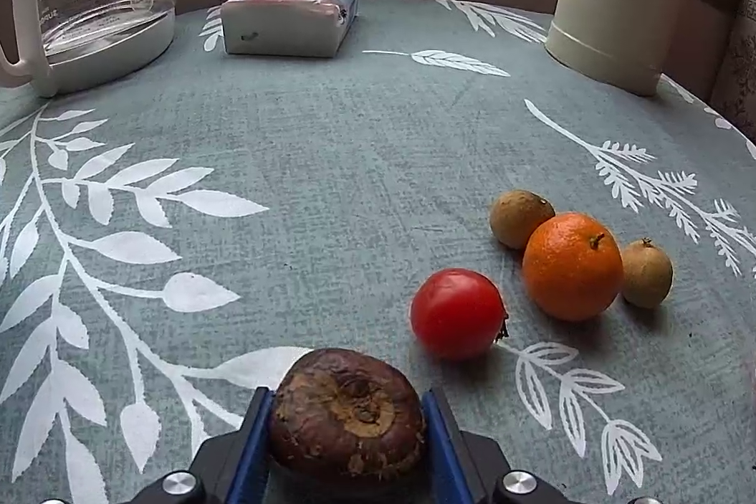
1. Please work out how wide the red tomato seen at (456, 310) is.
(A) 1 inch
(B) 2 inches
(A) 1 inch
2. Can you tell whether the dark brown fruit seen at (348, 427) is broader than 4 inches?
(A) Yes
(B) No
(B) No
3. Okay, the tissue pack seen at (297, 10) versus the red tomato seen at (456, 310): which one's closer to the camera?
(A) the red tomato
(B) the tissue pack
(A) the red tomato
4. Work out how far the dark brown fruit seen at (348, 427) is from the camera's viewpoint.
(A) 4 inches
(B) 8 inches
(A) 4 inches
